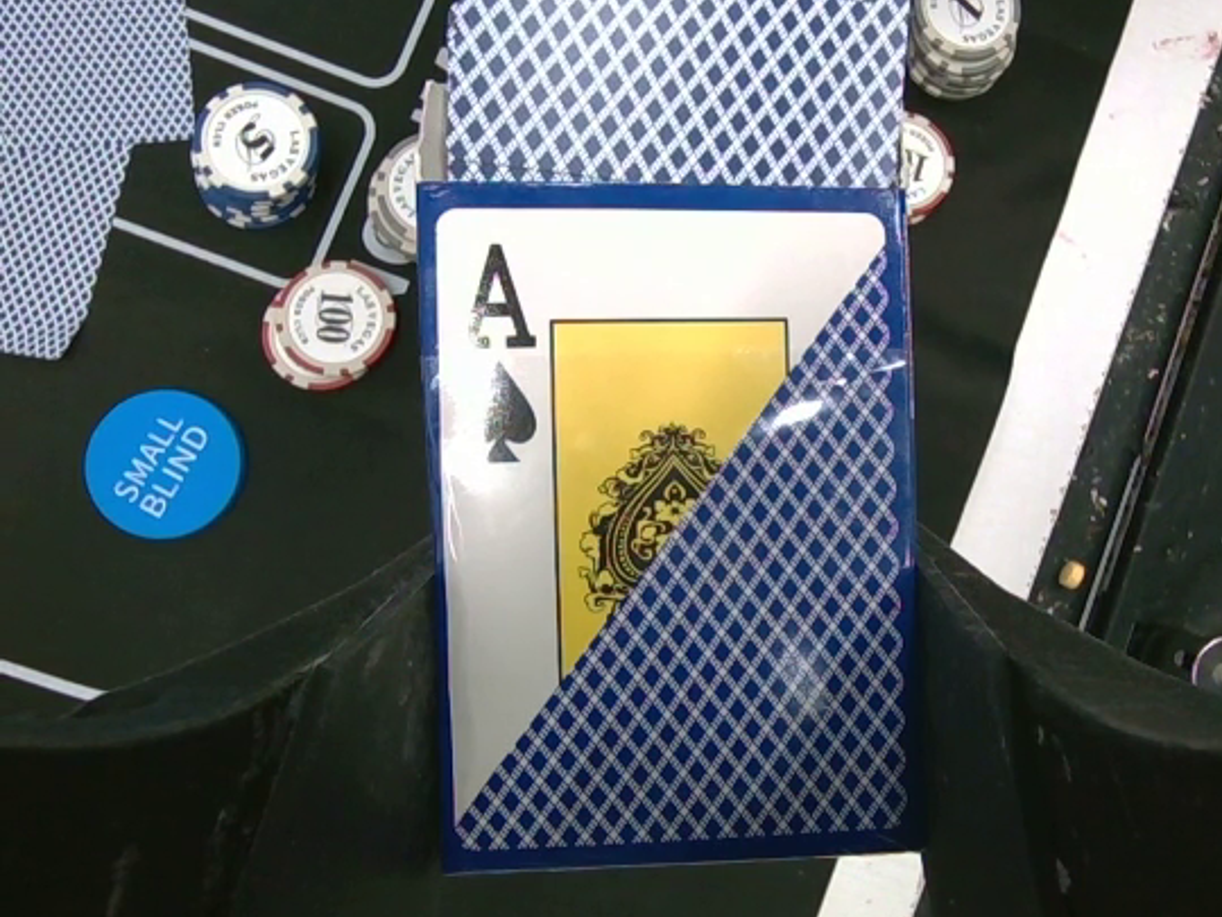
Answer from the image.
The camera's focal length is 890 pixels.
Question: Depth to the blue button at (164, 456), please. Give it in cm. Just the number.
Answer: 29.8

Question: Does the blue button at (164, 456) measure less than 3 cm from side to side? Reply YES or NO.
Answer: NO.

